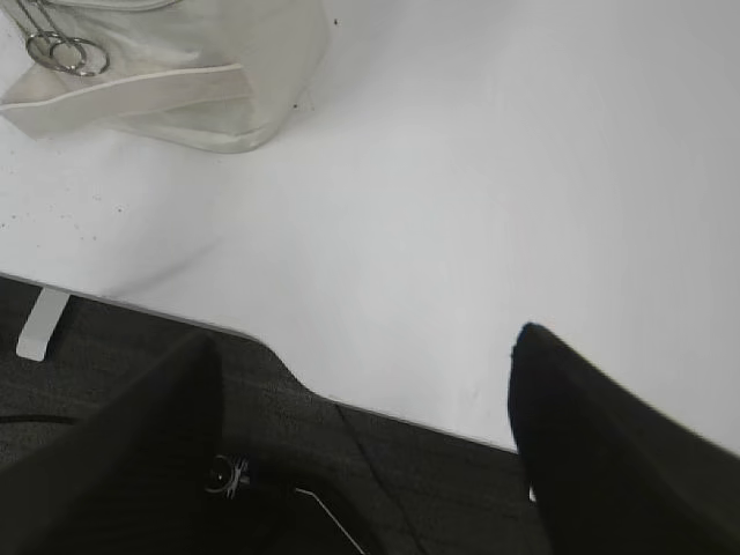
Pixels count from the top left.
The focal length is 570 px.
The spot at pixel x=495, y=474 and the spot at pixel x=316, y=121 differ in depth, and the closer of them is the spot at pixel x=316, y=121.
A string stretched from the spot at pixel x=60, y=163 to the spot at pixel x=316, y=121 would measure 179 millimeters.
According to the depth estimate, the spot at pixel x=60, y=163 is 392 millimeters from the camera.
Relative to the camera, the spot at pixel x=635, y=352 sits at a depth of 305 millimeters.
